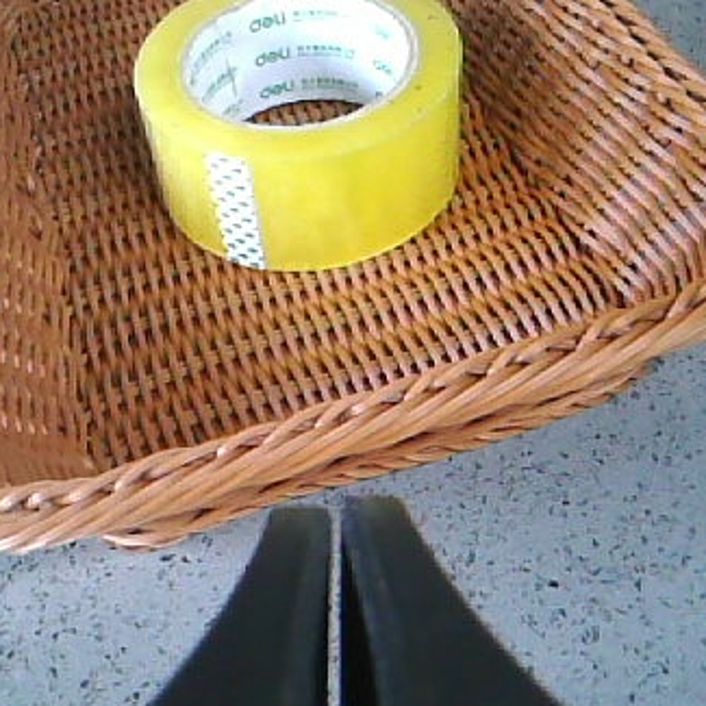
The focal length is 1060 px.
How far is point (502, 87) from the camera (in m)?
0.395
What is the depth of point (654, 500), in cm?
30.2
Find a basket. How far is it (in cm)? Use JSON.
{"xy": [101, 379], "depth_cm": 32.8}
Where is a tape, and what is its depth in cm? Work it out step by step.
Location: (307, 196)
Opposite edges: (144, 118), (457, 118)
Apparent size = 457 - 144 = 313 px
Actual size: about 10.0 cm
Depth = focal length * actual size / apparent size = 1060 * 10.0 / 313 = 33.9 cm
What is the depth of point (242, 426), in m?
0.311
